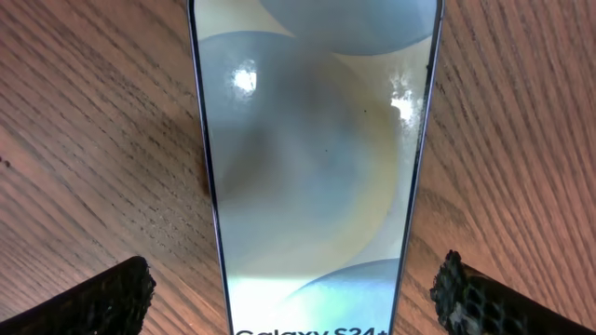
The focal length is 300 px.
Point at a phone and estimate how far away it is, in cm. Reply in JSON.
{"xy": [315, 66], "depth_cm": 10.2}
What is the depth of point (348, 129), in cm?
10.9
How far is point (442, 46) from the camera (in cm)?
10.4
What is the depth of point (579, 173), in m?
0.124
